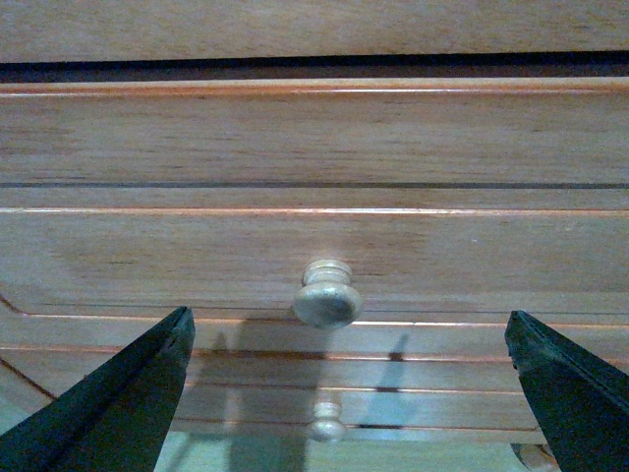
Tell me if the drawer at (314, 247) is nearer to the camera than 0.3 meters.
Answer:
Yes
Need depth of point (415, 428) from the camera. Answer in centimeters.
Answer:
Around 22.5 centimeters.
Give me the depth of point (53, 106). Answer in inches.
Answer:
Looks like 3.5 inches.
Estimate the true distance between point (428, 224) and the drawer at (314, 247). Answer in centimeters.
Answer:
Best guess: 3.4 centimeters.
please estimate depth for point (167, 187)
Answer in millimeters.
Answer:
105 millimeters.
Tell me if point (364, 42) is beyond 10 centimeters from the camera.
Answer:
No
